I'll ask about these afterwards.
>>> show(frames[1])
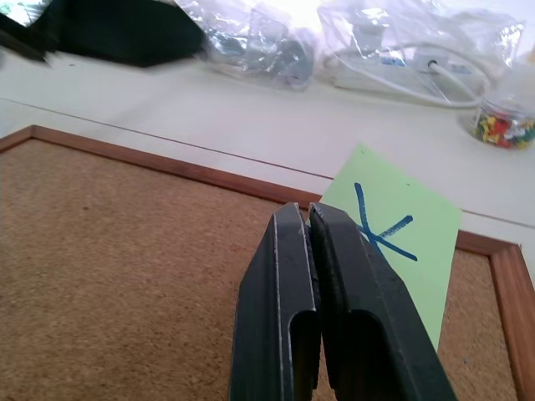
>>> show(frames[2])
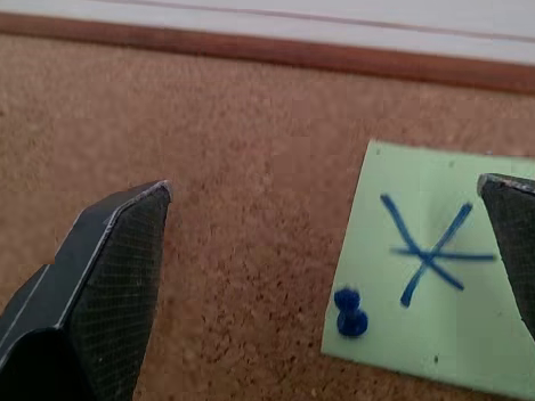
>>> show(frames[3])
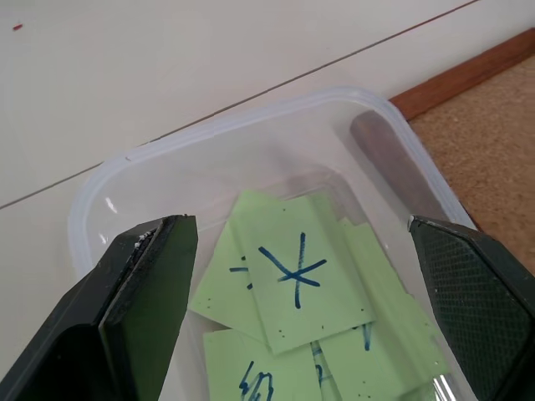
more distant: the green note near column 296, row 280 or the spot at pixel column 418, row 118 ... the spot at pixel column 418, row 118
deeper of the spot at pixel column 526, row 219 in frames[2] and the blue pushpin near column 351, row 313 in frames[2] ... the blue pushpin near column 351, row 313 in frames[2]
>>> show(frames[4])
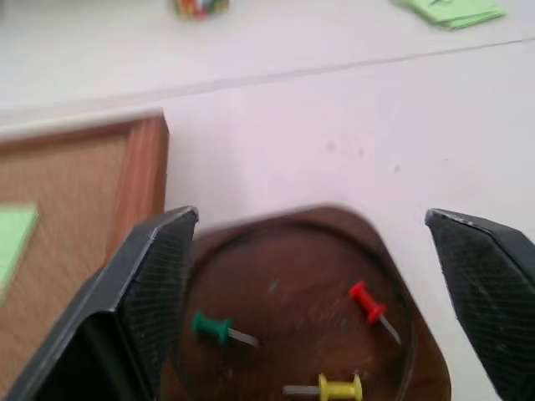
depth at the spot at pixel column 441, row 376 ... 11.2 centimetres
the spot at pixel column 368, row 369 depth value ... 11.1 centimetres
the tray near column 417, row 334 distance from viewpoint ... 12.1 centimetres
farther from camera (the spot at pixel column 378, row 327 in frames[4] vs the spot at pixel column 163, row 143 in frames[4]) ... the spot at pixel column 163, row 143 in frames[4]
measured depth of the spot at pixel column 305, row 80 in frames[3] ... 21.5 centimetres
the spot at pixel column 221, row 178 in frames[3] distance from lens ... 18.7 centimetres
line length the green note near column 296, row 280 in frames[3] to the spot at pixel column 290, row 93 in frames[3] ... 11.9 centimetres
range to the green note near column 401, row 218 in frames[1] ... 12.7 centimetres
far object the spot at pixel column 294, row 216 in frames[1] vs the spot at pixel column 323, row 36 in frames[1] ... the spot at pixel column 323, row 36 in frames[1]
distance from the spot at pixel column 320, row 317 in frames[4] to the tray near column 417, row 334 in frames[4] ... 3.6 centimetres
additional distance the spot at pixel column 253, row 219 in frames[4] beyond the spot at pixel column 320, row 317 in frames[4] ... 4.3 centimetres
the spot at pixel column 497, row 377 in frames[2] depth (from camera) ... 10.4 centimetres
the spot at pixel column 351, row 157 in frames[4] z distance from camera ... 19.2 centimetres
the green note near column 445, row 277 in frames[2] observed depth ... 12.1 centimetres
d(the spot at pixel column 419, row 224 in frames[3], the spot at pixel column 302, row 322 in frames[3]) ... 8.2 centimetres
